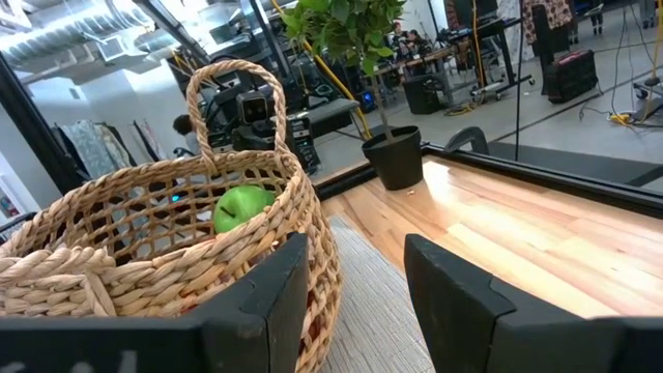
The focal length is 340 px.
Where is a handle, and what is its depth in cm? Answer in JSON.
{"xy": [210, 70], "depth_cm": 38.2}
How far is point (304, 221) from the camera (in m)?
0.27
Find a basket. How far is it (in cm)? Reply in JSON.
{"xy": [73, 275], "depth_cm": 16.5}
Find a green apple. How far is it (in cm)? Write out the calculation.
Location: (244, 200)
Endpoints: (213, 220), (264, 189)
Apparent size = √((264 - 213)² + (220 - 189)²) = 60 px
True size ≈ 6.9 cm
Distance from the camera = focal length × true size / apparent size = 340 × 6.9 / 60 = 39.1 cm
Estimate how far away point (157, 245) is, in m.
0.44
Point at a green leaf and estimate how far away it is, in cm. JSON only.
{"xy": [337, 16], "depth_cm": 54.2}
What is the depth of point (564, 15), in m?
3.77
